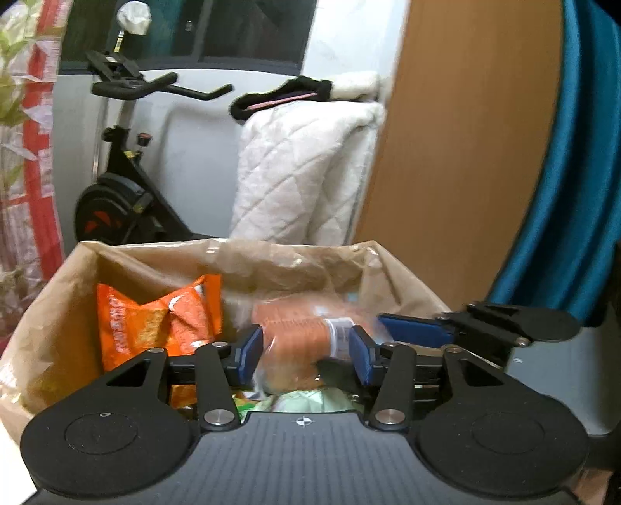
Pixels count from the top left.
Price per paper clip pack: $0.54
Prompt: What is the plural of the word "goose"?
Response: Geese

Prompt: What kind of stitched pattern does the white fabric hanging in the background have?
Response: A quilted diamond pattern

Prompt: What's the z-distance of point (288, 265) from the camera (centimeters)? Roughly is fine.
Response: 29 centimeters

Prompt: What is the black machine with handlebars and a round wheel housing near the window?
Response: An exercise bike

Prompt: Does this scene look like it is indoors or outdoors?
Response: Indoors

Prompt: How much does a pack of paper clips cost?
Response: A pack of paper clips costs $0.54.

